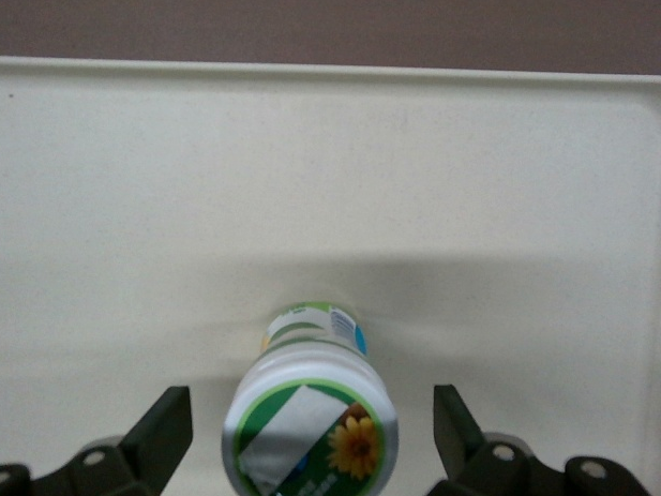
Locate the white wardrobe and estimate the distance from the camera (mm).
There isn't a white wardrobe in this view.
Say the depth of the point at (228,462). Answer in mm.
126 millimeters.
Any cream tray in view? Yes or no?
Yes.
Locate the green gum with one point.
(311,430)
Which of these two is further from the camera: the point at (334,320), the point at (639,477)?
The point at (639,477).
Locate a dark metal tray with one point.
I don't see the dark metal tray anywhere in the frame.
